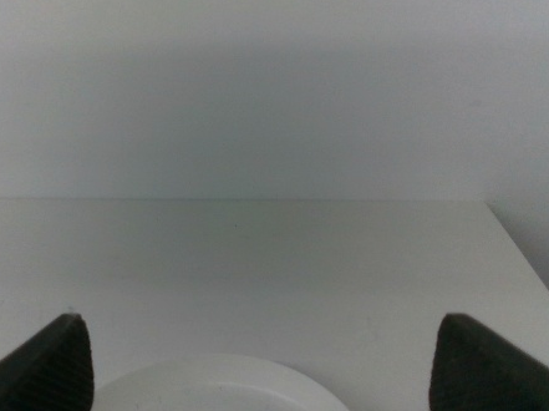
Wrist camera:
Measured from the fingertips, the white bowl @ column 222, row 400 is 0.26 m away.
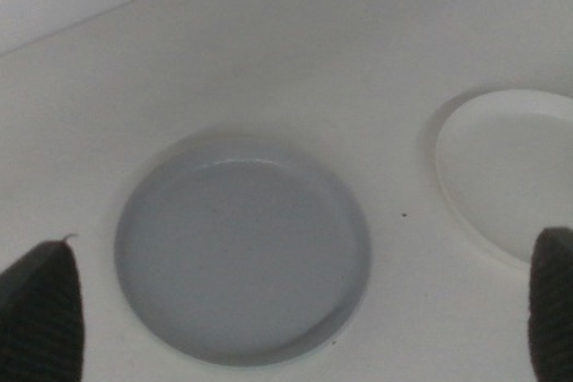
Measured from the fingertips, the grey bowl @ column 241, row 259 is 0.44 m away.
